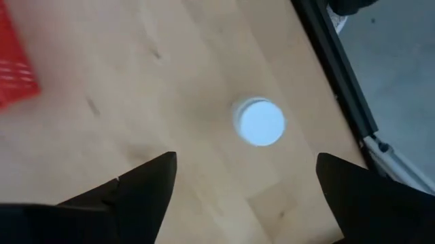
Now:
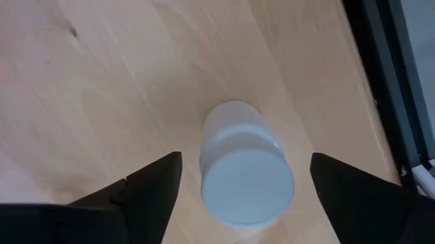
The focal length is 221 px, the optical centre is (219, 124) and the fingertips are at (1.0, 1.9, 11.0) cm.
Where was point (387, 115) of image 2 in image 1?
[343, 104]
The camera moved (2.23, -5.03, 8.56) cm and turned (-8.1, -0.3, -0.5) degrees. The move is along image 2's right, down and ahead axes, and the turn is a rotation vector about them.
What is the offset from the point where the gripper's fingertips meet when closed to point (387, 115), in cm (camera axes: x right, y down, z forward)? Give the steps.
In image 1: (343, 104)
Lens distortion: small
Corrected for the turn = (343, 104) rotated by (8.1, 0.3, 0.5) degrees = (348, 73)
Disparity in y = 73 - 115 = -42 px
Pixels from centre = 73 - 124 = -51 px
Depth = (focal length · move down - pixels from centre · move ahead) / disparity = (221 · (-5.03) - (-51) · 8.56) / (-42) = (-1111.63 - (-436.56)) / (-42) = -675.07 / (-42) = 16.1 cm
Right of the camera = (x - centre x) · depth / focal length = (387 - 219) · 16.1 / 221 = 12.2 cm
Down from the camera = (y - centre y) · depth / focal length = (115 - 124) · 16.1 / 221 = -0.7 cm
From the fingertips = (right, down, depth) - fingertips = (12.2, -0.7, 16.1) - (1.0, 1.9, 11.0) = (11.2, -2.6, 5.1) cm
Is that point where the fingertips would close? no
